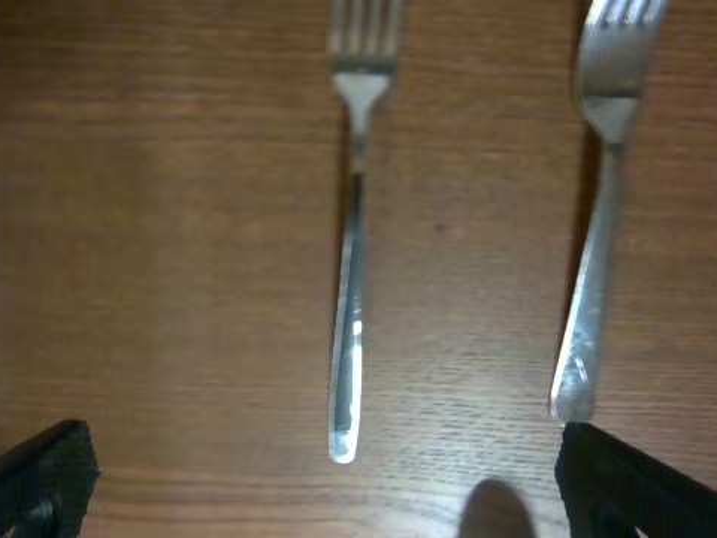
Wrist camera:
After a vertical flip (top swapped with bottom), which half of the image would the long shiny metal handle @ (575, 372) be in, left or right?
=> right
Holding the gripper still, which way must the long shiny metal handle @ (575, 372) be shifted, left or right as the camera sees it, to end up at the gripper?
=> left
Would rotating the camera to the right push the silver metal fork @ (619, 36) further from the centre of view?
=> no
